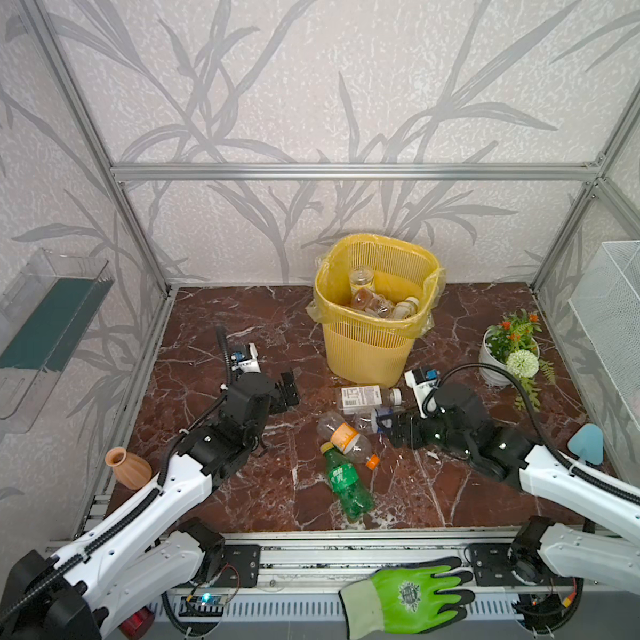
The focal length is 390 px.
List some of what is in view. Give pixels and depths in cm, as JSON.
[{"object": "orange white milk tea bottle", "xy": [405, 310], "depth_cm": 92.9}, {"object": "green black work glove", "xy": [405, 599], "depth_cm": 70.5}, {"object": "green circuit board", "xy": [213, 602], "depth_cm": 71.2}, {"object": "small terracotta vase", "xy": [127, 466], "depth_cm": 76.8}, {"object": "yellow slatted waste bin", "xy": [365, 347], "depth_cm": 84.3}, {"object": "yellow plastic bin liner", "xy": [385, 280], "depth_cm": 99.9}]
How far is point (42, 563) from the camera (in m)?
0.41
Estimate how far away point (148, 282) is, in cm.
119.5
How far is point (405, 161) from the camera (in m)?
0.96
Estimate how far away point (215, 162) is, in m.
0.96
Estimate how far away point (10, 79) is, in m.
0.69
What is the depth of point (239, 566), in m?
0.74
